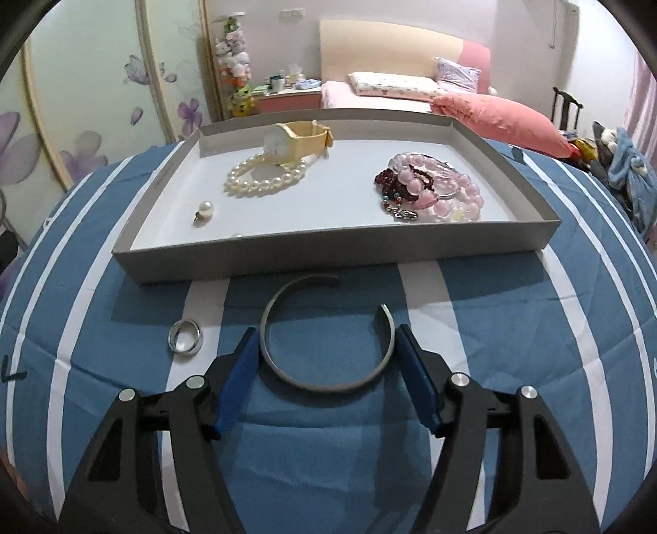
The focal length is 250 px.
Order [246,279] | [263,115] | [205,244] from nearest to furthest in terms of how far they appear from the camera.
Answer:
[205,244] < [246,279] < [263,115]

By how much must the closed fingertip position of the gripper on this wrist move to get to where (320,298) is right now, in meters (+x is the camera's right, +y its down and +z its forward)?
(-0.005, -0.019, 0.009)

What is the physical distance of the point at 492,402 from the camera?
6.2 centimetres

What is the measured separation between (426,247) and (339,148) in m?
0.163

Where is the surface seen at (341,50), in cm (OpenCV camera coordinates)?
(10.5, -163.5, 139.3)

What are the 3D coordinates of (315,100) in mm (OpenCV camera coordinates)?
(-87, -1161, 1497)

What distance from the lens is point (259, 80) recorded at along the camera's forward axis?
5.180ft

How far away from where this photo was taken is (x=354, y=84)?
139.3 centimetres

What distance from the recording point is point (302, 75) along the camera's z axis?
1530 millimetres

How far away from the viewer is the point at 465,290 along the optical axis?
0.455 ft

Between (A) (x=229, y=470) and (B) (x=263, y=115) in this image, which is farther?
(B) (x=263, y=115)

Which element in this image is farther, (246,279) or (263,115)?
(263,115)

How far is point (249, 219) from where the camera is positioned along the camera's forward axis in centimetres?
18.0

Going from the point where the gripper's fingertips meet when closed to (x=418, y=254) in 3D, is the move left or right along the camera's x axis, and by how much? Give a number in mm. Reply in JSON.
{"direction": "right", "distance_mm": 53}

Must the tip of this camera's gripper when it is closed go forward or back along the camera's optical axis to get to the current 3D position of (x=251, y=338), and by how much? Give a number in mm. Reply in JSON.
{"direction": "back", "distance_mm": 21}

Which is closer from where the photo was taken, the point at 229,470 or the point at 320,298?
the point at 229,470

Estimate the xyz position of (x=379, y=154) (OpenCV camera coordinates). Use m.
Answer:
(0.053, -0.115, 0.240)

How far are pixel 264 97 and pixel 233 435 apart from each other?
6.280ft

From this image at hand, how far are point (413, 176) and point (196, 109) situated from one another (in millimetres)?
1866

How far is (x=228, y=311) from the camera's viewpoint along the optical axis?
13.3 centimetres

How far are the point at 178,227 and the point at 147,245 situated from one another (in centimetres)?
3.2

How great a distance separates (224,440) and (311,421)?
43mm

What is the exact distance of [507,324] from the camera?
0.122 metres

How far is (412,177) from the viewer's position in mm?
182

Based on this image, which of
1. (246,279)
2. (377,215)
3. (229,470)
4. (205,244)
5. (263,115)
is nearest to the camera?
(229,470)

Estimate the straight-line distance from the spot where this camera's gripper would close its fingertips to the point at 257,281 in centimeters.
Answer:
5.4

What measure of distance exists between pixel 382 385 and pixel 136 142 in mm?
1375
